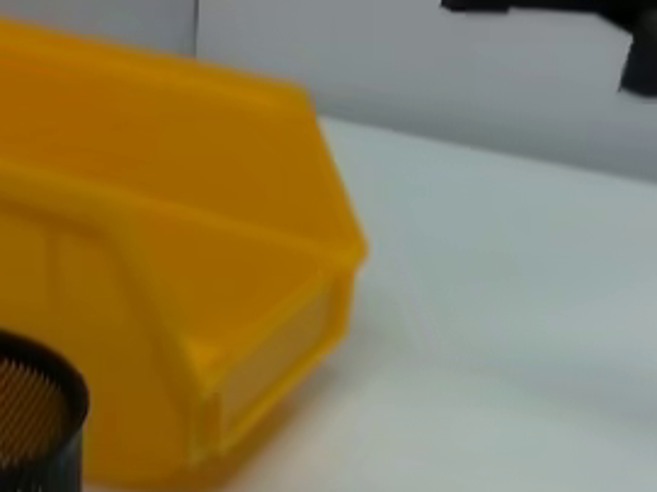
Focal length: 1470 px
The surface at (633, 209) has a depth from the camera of 0.809 m.
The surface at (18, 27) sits 0.605 m from the camera.
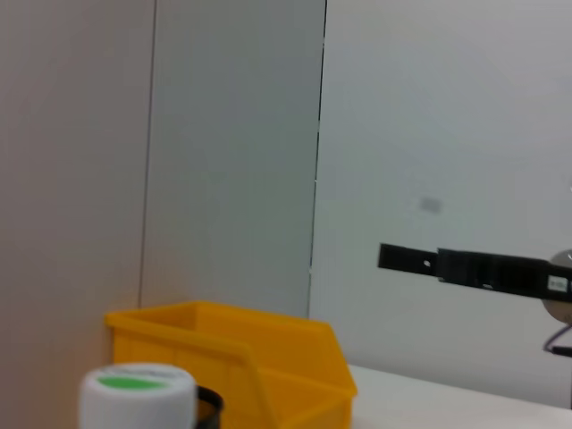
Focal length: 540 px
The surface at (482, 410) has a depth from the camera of 0.694 m.
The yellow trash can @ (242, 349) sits 0.452 m from the camera.
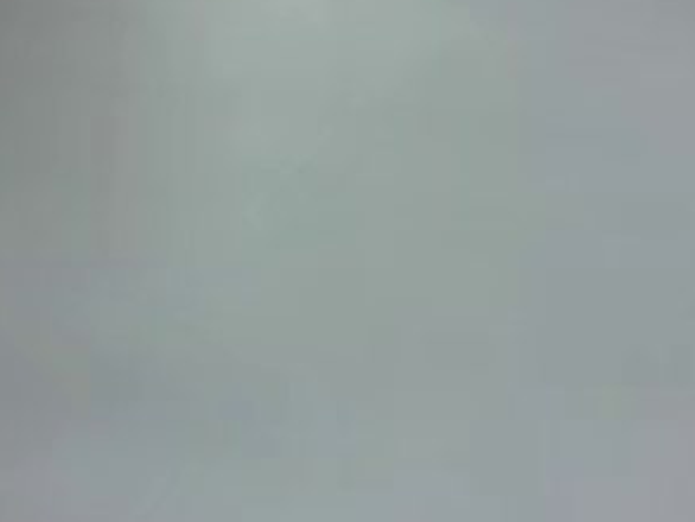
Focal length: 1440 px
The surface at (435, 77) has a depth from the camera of 0.316 m.
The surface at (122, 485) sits 0.267 m from the camera.
